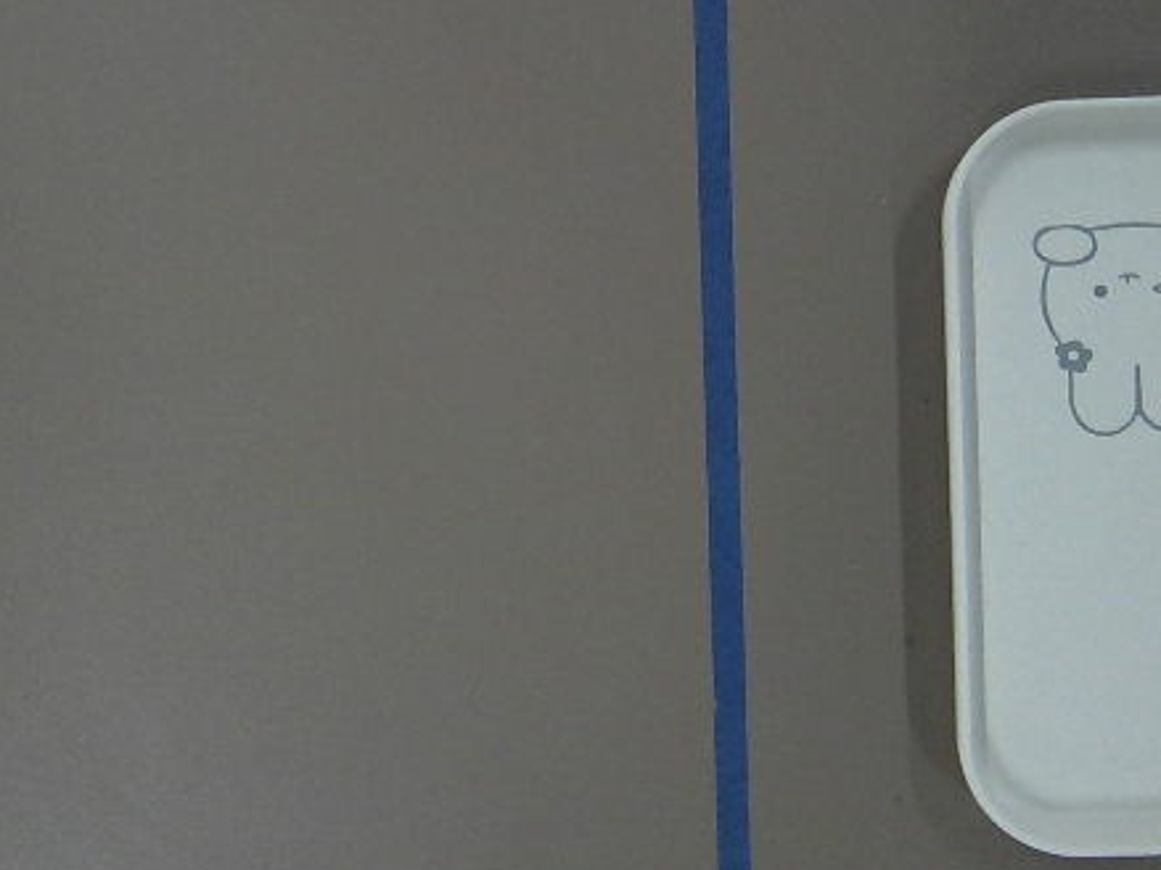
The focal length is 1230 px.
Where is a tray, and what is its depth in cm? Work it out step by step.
Pixel: (1149, 249)
Opposite edges: (1147, 99), (1147, 852)
Size in the image = 852 - 99 = 753 px
True size ≈ 21.9 cm
Distance = focal length · true size / size in the image = 1230 · 21.9 / 753 = 35.8 cm
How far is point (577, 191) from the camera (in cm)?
36.8
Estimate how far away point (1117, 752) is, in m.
0.36
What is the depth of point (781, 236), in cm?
36.5
